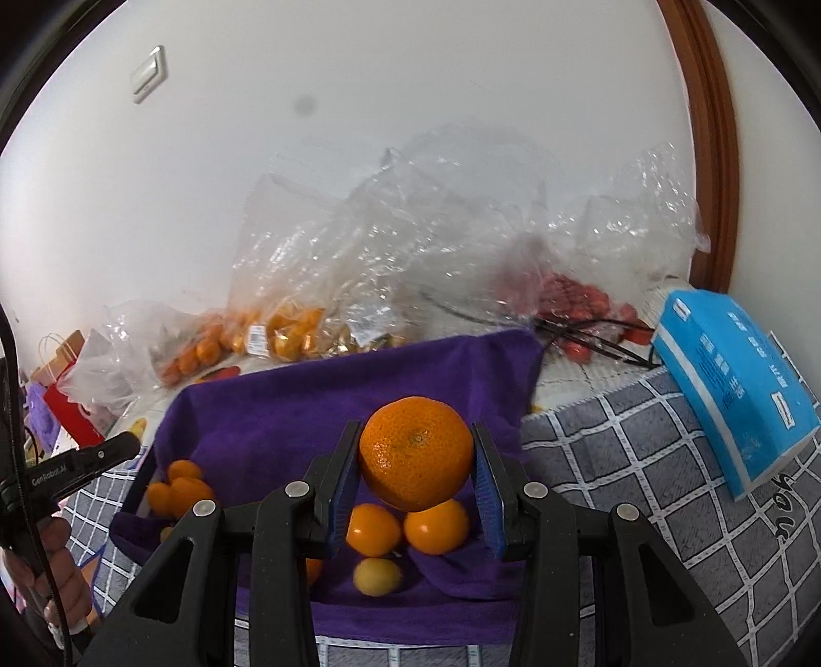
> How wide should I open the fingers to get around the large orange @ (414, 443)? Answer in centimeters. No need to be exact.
4
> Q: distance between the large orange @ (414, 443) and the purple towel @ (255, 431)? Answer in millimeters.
233
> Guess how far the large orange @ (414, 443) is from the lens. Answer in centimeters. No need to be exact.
10
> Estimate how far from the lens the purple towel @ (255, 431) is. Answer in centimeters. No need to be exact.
27
